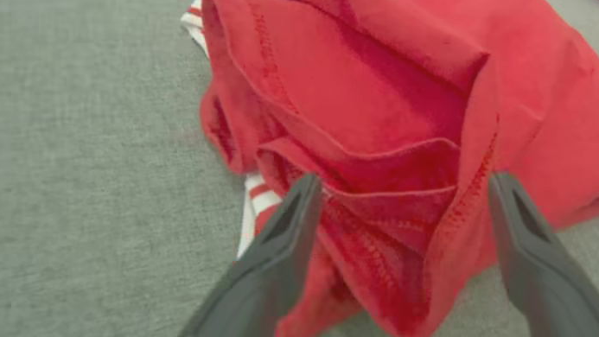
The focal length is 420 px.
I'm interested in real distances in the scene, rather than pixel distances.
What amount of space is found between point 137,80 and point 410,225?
13.3 centimetres

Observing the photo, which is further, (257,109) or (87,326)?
(257,109)

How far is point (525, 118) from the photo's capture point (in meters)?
0.156

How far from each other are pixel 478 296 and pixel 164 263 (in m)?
0.115

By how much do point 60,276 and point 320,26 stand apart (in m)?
0.126

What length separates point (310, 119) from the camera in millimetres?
155

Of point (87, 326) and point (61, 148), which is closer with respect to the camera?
point (87, 326)

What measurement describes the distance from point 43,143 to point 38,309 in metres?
0.063

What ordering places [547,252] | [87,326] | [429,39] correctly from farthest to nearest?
[429,39], [87,326], [547,252]

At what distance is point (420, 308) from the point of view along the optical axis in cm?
13.0

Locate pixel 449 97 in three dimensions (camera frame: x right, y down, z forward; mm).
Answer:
(59, -29, 159)

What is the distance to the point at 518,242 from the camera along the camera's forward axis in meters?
0.079

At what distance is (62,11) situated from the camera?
0.731 ft

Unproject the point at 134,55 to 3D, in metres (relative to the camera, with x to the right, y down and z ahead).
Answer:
(-0.072, -0.051, 0.208)

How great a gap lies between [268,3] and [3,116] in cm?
10.6

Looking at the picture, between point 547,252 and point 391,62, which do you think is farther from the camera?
point 391,62

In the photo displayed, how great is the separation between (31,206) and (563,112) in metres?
0.217

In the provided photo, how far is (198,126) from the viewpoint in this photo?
0.611 ft

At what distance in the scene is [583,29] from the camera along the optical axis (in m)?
0.333

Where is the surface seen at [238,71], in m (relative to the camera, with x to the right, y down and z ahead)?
(-0.022, -0.036, 0.165)

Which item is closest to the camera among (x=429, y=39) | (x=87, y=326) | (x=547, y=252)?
(x=547, y=252)

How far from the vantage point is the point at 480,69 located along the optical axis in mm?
149

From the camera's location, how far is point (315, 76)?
0.166 metres
